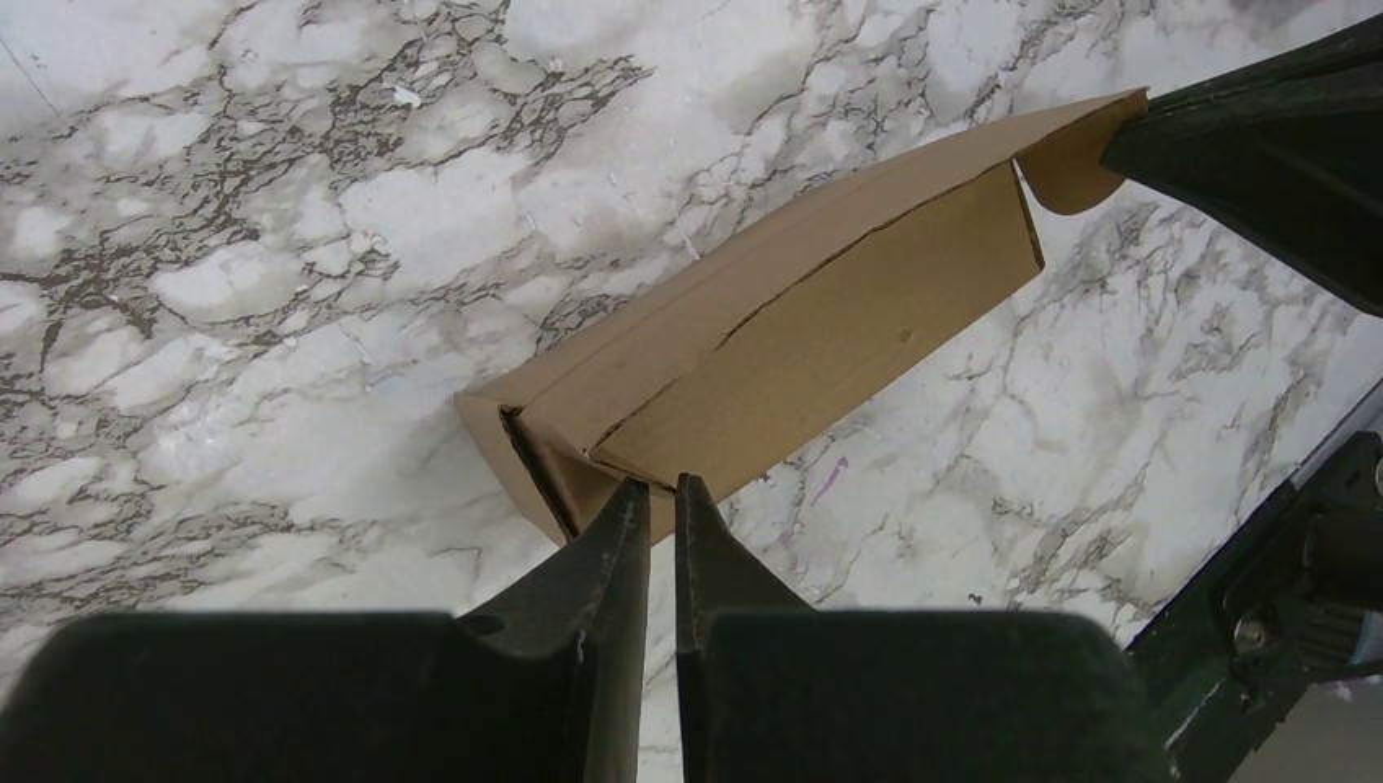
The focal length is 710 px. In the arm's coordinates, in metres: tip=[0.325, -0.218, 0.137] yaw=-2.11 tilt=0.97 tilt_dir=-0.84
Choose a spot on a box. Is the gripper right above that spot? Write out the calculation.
Box: at (728, 366)
Where the gripper would land: (541, 460)
Offset right in the picture ≈ 0.025 m
Offset up in the picture ≈ 0.028 m
Picture right, in the arm's axes = (cos(yaw), sin(yaw)) = (cos(-2.11), sin(-2.11)) = (-0.513, -0.858)
Picture up, in the arm's axes = (-sin(yaw), cos(yaw)) = (0.858, -0.513)
Move = offset right · picture right + offset up · picture up = 0.025 · (-0.513, -0.858) + 0.028 · (0.858, -0.513) = (0.011, -0.036) m
Goal = tip + move = (0.325, -0.218) + (0.011, -0.036) = (0.336, -0.254) m
Length of the move = √(0.011² + (-0.036)²) = 0.038 m
Lined up (within 0.02 m)? 0.038 ≥ 0.02, so no
